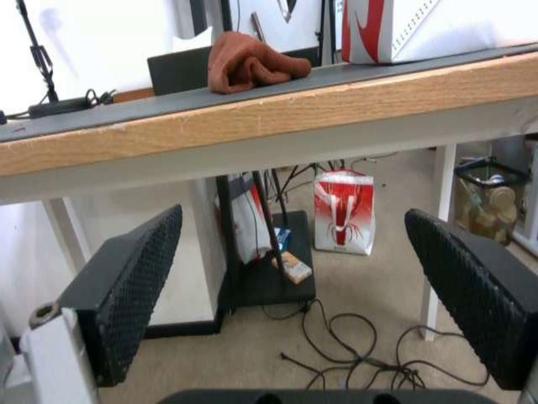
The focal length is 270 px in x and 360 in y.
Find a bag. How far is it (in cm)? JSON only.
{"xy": [344, 220], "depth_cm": 138.2}
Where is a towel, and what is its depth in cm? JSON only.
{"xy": [241, 65], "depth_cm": 33.9}
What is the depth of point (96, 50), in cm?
95.4
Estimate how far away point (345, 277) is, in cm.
126.9
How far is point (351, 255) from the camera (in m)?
1.382
